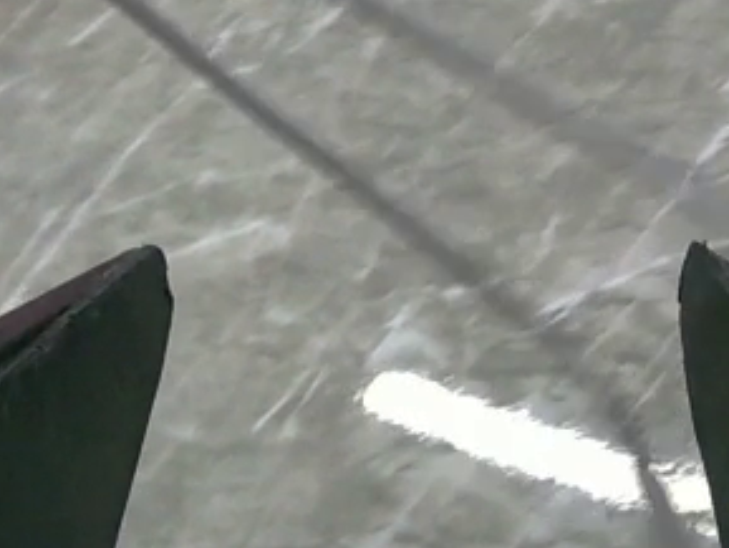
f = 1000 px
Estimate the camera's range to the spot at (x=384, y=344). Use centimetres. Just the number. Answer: 29.6
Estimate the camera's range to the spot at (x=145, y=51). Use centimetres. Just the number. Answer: 40.6
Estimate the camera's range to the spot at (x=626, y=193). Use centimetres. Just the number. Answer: 27.5
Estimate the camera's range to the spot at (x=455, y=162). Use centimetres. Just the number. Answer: 30.9
